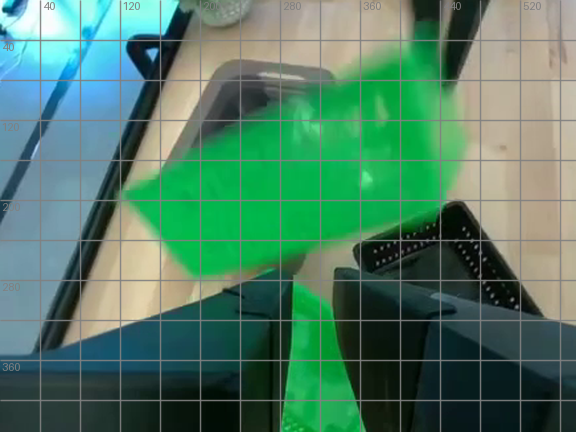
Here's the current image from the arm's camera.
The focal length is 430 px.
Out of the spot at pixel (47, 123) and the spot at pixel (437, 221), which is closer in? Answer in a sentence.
It looks like the spot at pixel (437, 221) is nearer.

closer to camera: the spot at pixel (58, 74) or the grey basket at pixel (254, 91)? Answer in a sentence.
The grey basket at pixel (254, 91) is nearer.

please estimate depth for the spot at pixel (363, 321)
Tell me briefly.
Around 3.4in.

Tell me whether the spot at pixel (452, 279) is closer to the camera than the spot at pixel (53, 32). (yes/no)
Yes

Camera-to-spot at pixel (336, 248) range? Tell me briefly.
Somewhere near 19.3in.

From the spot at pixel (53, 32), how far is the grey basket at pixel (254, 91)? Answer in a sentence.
I get 97.4in.

